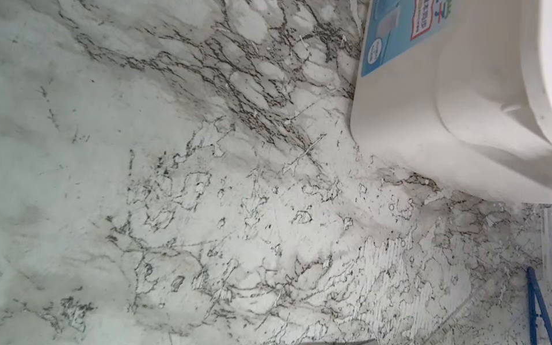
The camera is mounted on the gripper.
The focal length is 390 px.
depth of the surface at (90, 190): 227 millimetres
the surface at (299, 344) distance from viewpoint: 268 millimetres
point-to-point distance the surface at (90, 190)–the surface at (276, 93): 127 millimetres
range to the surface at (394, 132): 246 millimetres
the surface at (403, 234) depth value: 315 millimetres
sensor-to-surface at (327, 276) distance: 282 millimetres
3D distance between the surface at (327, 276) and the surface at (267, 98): 127 millimetres
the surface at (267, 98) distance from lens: 274 millimetres
